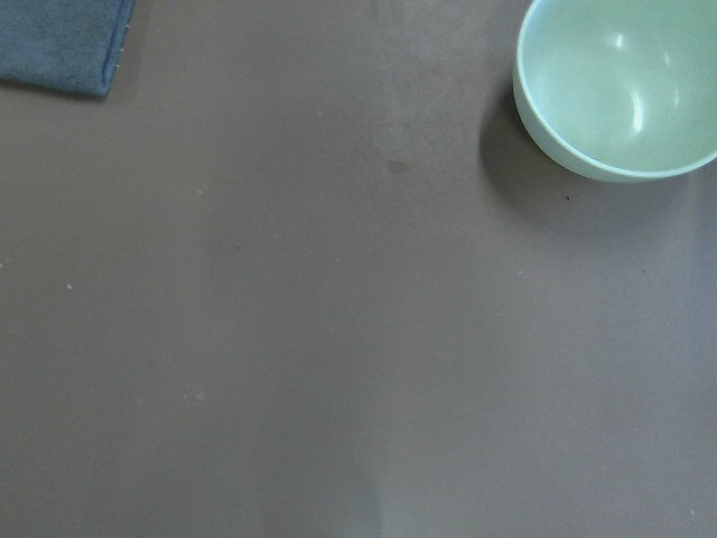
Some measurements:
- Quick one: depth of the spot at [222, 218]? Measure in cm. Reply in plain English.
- The camera is separated from the spot at [222, 218] by 32.7 centimeters.
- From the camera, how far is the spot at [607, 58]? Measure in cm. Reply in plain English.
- The distance from the camera to the spot at [607, 58] comes out to 33.6 centimeters.
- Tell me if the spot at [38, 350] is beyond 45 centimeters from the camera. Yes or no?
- No
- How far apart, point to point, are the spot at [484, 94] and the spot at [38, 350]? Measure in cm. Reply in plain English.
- Between the spot at [484, 94] and the spot at [38, 350], the distance is 32.3 centimeters.
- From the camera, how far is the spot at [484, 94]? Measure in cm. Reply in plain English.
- The spot at [484, 94] lies at roughly 34.2 centimeters from the camera.
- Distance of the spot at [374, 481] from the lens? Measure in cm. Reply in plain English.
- In this image, the depth of the spot at [374, 481] is roughly 30.4 centimeters.
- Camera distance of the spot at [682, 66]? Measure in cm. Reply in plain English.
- In this image, the depth of the spot at [682, 66] is roughly 31.6 centimeters.
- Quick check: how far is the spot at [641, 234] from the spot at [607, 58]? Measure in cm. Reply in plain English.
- Between the spot at [641, 234] and the spot at [607, 58], the distance is 11.7 centimeters.
